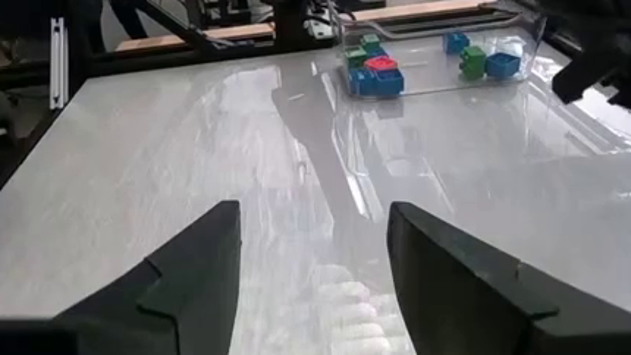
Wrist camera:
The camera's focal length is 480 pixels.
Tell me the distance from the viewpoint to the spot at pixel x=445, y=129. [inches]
Approx. 21.5 inches
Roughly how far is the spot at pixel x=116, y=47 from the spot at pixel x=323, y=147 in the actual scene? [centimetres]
Approx. 54.0 centimetres
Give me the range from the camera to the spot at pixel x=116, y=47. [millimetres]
Approx. 852 millimetres
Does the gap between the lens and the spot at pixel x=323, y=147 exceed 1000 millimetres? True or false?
False
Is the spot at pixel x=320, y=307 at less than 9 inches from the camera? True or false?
False
